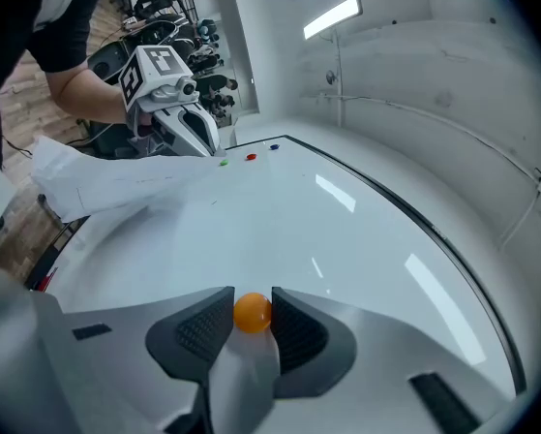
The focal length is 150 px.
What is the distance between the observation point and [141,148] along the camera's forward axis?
0.18m

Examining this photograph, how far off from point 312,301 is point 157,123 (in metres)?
0.26

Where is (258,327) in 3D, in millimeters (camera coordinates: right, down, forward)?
(-8, 89, 101)

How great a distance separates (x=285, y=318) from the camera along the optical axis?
0.09 meters

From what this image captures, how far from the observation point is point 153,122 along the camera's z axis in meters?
0.14

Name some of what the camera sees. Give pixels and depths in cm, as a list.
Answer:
- small orange magnet (253,312): 10.6 cm

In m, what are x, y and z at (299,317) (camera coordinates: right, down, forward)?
(0.017, 0.057, 0.074)

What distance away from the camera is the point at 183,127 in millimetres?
149

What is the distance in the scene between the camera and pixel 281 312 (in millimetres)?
94

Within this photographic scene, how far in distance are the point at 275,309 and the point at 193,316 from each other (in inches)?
2.46

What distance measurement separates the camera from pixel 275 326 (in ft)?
0.32

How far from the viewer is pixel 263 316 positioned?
10.5 cm

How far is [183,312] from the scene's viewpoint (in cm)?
5.9
